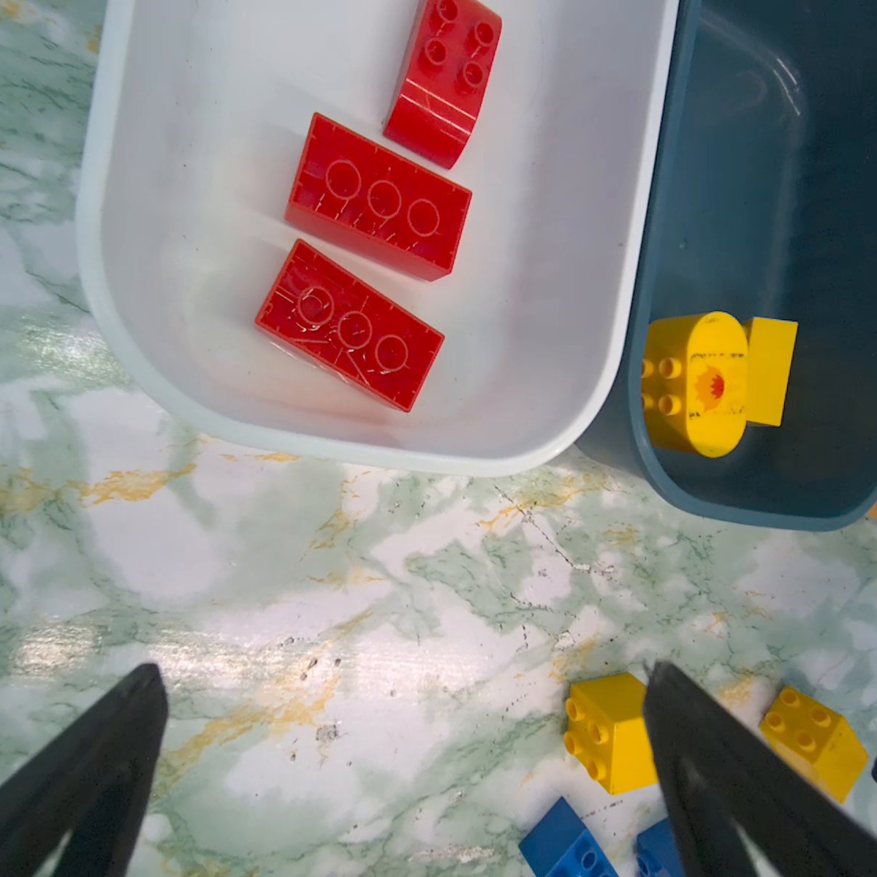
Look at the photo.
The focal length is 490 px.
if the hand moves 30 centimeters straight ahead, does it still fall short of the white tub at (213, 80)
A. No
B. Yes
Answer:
A.
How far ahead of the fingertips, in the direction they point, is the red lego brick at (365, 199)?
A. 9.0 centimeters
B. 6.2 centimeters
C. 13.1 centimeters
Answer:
C.
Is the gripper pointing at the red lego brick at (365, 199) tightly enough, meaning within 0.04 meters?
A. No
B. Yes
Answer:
A.
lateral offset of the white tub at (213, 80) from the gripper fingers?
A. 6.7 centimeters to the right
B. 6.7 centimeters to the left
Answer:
B.
